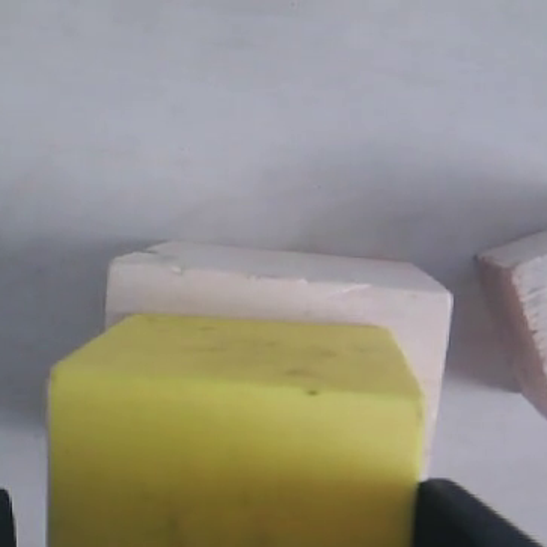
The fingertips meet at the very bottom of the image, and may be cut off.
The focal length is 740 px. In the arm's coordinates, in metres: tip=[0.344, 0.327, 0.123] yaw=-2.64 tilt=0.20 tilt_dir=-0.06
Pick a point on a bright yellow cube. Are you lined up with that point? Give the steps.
Bright yellow cube: pixel (237, 460)
Where the gripper would land: (212, 536)
Error right in the image ≈ 0.004 m
Error up in the image ≈ 0.013 m
Image right, in the arm's axes = (cos(yaw), sin(yaw)) = (cos(-2.64), sin(-2.64)) = (-0.877, -0.481)
Image up, in the arm's axes = (-sin(yaw), cos(yaw)) = (0.481, -0.877)
Move = error right × image right + error up × image up = 0.004 × (-0.877, -0.481) + 0.013 × (0.481, -0.877) = (0.003, -0.013) m
Target = tip + move = (0.344, 0.327) + (0.003, -0.013) = (0.347, 0.314) m
Distance to move = √(0.003² + (-0.013)²) = 0.013 m
Lined up (within 0.02 m)? 0.013 < 0.02, so yes
